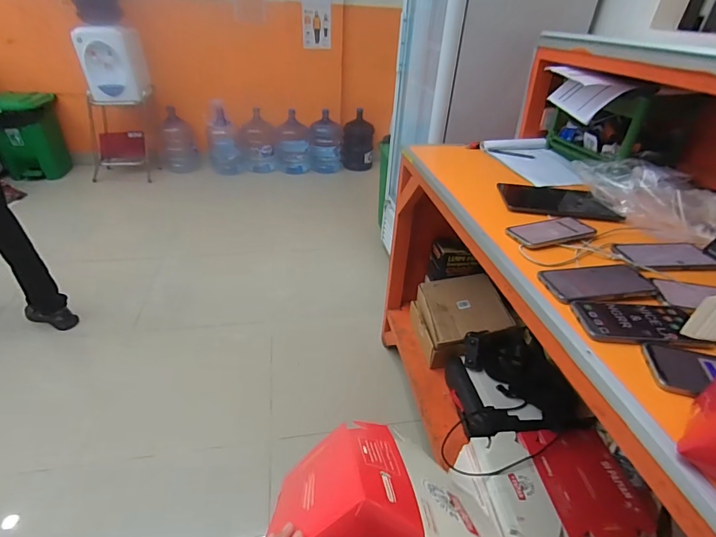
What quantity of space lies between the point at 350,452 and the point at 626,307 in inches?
18.45

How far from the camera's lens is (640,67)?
2.890ft

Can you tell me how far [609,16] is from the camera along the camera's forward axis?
125.5 centimetres

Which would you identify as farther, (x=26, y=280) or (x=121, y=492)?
(x=26, y=280)

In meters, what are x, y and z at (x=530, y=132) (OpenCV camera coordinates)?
(0.556, -0.439, 1.256)

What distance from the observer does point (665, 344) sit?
52.7cm

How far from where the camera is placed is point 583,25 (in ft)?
4.39

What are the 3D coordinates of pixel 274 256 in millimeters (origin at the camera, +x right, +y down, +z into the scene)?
(-560, -78, 2600)

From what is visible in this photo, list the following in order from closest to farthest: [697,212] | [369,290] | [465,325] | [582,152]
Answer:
[697,212] < [582,152] < [465,325] < [369,290]

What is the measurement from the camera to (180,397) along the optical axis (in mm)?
1624

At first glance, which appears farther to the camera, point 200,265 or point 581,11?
point 200,265

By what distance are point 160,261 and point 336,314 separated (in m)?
1.02

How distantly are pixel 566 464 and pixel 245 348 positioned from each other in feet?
4.60

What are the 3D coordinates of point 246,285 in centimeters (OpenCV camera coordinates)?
(-63.7, 9.7, 221.0)

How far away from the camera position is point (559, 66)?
3.418 feet

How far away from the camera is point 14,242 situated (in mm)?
1559

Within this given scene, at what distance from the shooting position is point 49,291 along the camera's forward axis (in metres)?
1.62

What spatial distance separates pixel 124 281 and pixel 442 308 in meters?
1.51

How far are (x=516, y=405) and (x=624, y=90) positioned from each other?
0.85m

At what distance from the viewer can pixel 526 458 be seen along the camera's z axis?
1.00 meters

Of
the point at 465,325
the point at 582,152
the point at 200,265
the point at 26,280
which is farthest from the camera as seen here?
the point at 200,265

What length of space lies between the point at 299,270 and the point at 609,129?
1820mm
